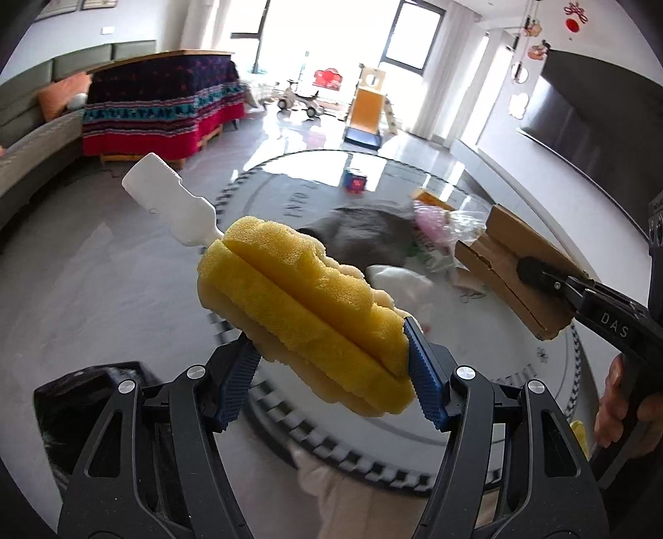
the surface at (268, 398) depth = 19 cm
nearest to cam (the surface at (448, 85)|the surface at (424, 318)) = The surface at (424, 318)
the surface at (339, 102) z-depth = 280 cm
